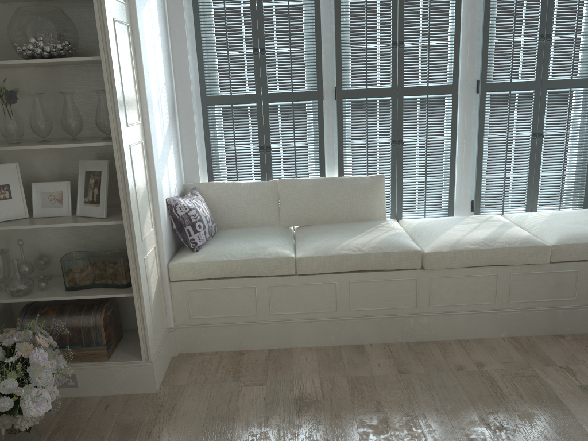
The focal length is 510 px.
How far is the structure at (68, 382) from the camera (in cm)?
281.0
